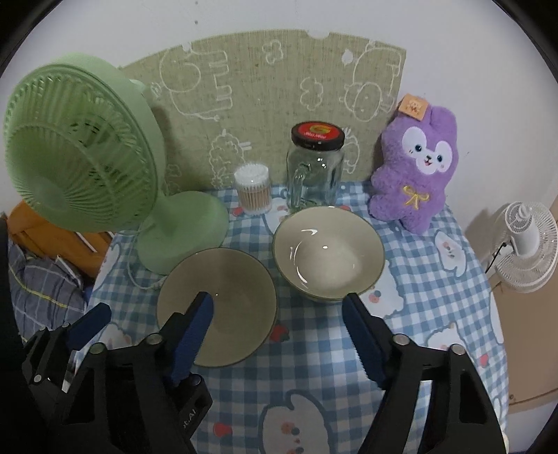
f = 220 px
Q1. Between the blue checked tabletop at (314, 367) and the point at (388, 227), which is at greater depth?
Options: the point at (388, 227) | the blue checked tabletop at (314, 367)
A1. the point at (388, 227)

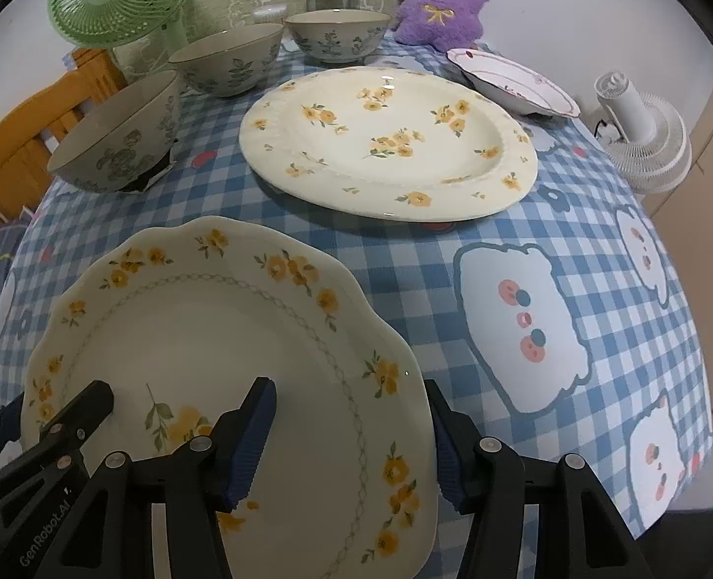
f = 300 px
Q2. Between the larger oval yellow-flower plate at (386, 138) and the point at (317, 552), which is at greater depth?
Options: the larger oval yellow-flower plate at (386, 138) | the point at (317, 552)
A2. the larger oval yellow-flower plate at (386, 138)

